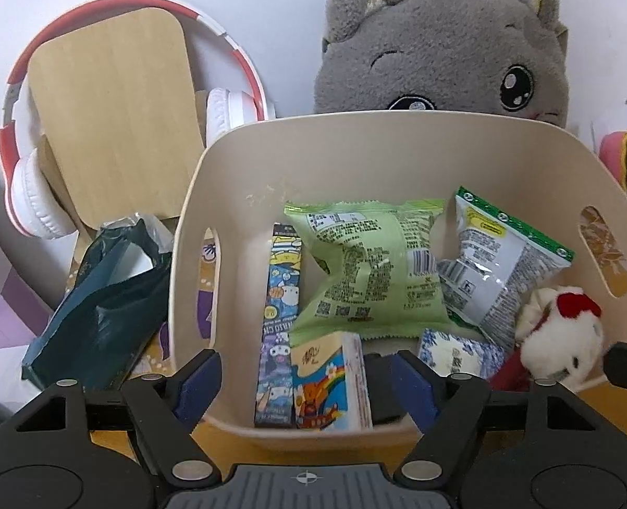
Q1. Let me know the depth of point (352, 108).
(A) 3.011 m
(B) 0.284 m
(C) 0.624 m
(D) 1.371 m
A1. B

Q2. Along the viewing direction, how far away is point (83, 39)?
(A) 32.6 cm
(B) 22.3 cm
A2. B

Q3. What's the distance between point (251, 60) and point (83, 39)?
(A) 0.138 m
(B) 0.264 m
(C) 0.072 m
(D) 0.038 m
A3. A

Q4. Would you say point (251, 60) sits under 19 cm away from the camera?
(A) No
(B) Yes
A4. A

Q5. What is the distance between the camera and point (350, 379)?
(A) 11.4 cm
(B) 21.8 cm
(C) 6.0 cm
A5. B

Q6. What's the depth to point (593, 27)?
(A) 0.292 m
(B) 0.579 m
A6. A

